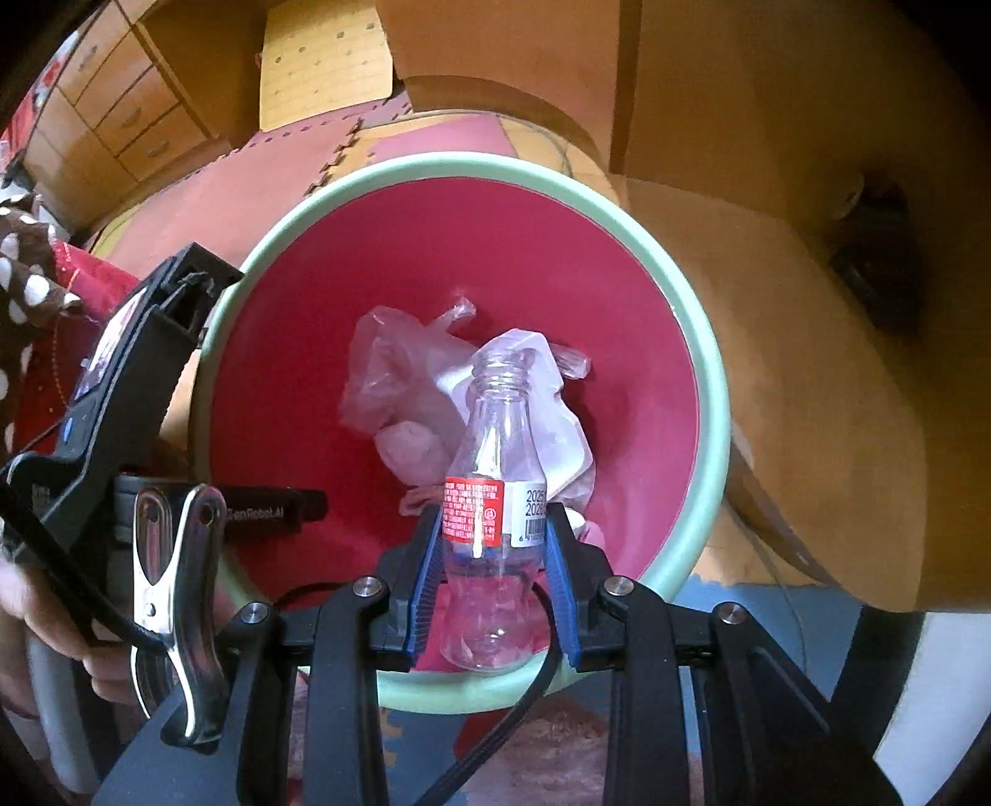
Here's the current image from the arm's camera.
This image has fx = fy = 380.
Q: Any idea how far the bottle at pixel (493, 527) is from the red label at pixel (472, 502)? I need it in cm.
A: I get 1.0 cm.
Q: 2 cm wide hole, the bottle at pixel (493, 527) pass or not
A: No.
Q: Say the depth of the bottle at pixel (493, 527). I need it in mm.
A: Estimated at 108 mm.
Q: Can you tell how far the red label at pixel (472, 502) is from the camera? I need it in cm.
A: Maybe 11.0 cm.
